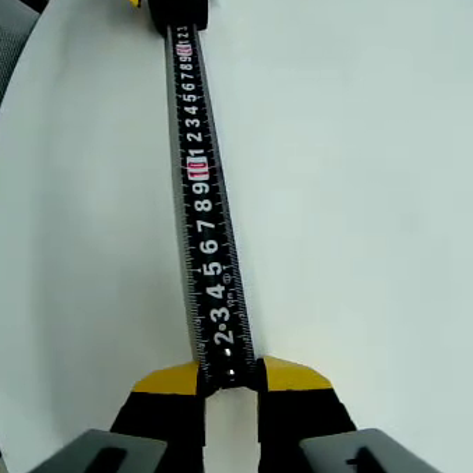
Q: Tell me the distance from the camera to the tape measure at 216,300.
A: About 119 millimeters from the camera.
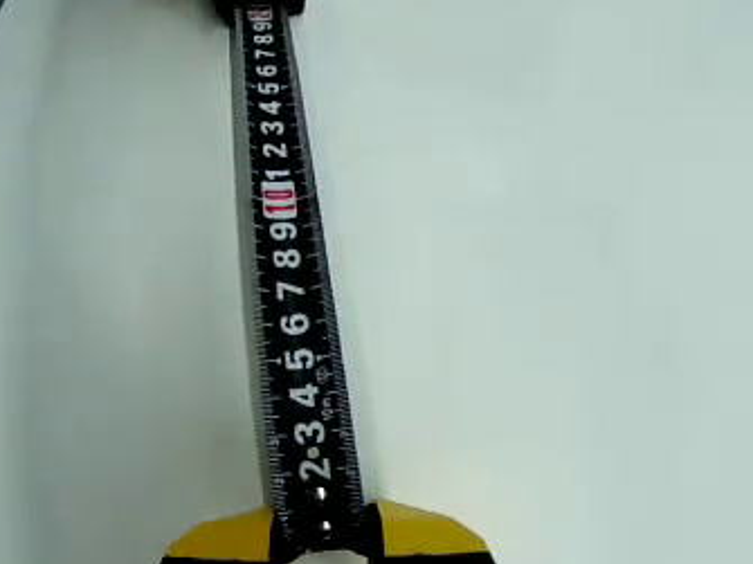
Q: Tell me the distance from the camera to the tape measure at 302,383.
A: About 124 millimeters from the camera.
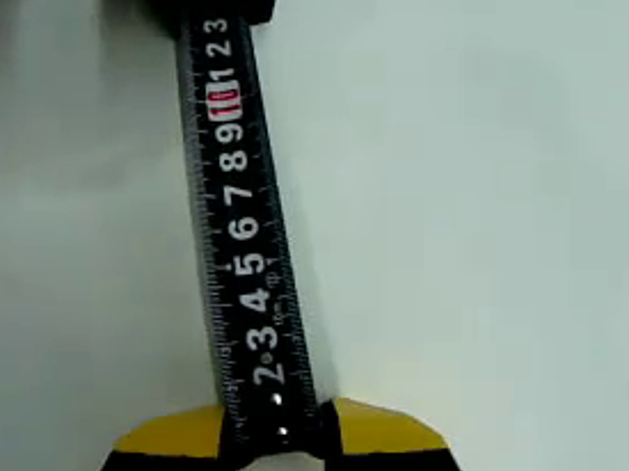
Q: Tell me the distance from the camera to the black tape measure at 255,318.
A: About 118 millimeters from the camera.
